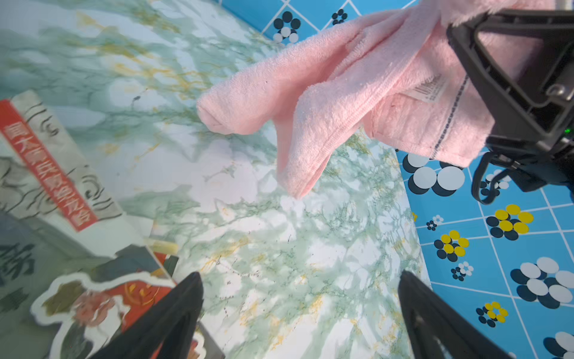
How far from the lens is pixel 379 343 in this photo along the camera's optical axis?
1.331 feet

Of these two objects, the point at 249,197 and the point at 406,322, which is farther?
the point at 249,197

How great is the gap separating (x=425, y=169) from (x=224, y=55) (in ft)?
2.468

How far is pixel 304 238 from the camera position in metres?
0.359

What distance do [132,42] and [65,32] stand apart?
0.203 feet

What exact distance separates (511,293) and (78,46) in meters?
0.997

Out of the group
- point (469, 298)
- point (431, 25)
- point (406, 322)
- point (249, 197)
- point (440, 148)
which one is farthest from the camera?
point (469, 298)

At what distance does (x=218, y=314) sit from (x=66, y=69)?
1.011 feet

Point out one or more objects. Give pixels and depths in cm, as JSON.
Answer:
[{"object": "pink towel", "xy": [341, 93], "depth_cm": 16.2}]

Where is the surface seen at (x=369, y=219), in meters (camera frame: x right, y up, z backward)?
(0.190, -0.122, -0.524)

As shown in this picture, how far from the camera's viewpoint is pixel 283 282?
0.305 meters

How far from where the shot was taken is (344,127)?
0.166m

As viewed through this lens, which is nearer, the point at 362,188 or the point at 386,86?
the point at 386,86

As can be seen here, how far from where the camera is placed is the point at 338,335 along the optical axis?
34.5 centimetres

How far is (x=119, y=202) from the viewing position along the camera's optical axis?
8.41 inches

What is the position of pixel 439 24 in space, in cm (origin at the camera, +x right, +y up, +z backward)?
(10.4, 9.9, -14.6)

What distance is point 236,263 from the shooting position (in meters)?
0.273

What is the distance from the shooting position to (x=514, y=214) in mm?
571
